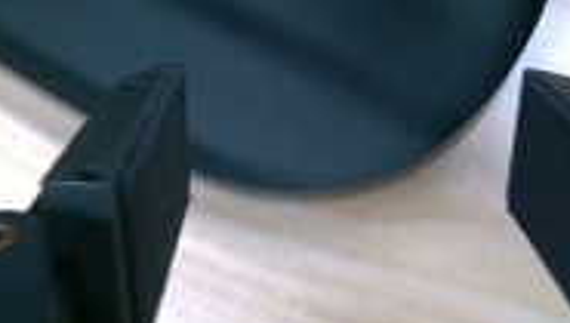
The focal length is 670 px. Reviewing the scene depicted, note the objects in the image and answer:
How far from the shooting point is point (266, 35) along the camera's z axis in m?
0.217

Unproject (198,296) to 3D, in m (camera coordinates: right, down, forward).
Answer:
(-0.026, 0.041, 0.208)

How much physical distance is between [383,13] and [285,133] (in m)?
0.050

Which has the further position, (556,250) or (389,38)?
(389,38)

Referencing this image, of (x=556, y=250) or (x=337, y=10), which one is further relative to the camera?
(x=337, y=10)

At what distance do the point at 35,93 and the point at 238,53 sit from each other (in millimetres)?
71

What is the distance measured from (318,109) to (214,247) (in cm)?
5.4

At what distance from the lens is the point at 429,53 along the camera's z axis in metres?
0.208

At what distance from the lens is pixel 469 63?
20.6cm

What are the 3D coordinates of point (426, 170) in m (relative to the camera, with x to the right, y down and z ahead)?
(0.043, 0.002, 0.204)

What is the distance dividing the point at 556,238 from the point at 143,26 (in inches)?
6.61

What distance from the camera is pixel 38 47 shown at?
22.9 cm

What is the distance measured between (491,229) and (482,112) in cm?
3.5

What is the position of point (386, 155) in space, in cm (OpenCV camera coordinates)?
(3.1, -0.2, 20.7)

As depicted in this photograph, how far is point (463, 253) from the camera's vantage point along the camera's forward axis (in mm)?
199

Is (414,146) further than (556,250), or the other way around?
(414,146)

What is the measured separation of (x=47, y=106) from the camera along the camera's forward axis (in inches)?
8.88

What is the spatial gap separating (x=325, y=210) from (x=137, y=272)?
0.134 m

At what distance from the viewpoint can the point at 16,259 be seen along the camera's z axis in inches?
2.56

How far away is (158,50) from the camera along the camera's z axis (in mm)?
222

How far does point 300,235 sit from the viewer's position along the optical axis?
207 millimetres
